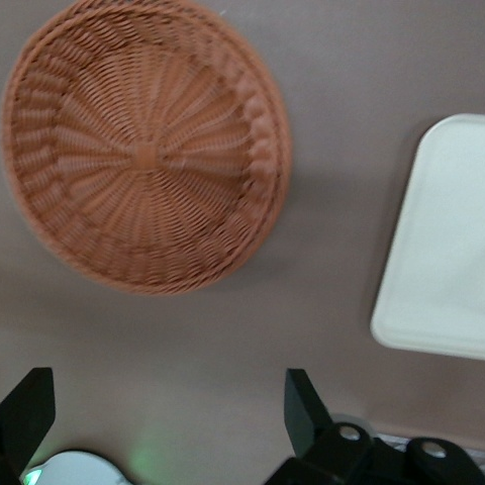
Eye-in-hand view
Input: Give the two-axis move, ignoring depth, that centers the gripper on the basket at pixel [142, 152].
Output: left: 5.0 cm, up: 11.1 cm
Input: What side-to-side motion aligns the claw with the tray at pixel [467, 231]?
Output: right: 29.9 cm
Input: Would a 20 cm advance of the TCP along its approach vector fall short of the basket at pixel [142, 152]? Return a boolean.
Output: true
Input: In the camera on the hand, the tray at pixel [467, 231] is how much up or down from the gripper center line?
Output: up: 2.6 cm
